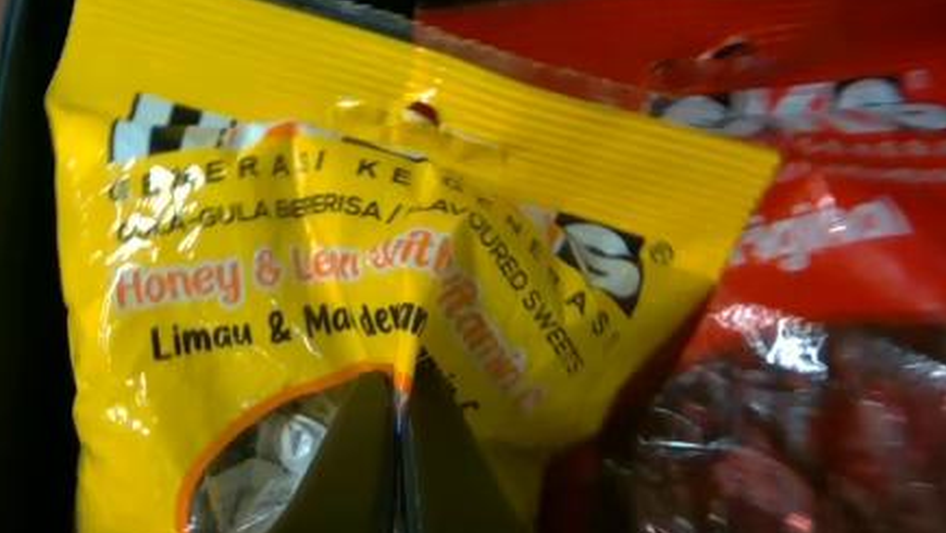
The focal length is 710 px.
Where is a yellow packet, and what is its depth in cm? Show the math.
Pixel: (346, 205)
Edges: (59, 233), (618, 385)
Size in pixels = sqrt((618 - 59)^2 + (385 - 233)^2) = 579 px
Real size: about 8.5 cm
Depth = focal length * real size / size in pixels = 710 * 8.5 / 579 = 10.4 cm
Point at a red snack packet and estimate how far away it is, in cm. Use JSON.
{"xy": [864, 429], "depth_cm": 9.6}
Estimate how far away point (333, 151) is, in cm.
10.3
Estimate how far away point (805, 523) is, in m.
0.094
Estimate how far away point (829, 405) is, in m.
0.098
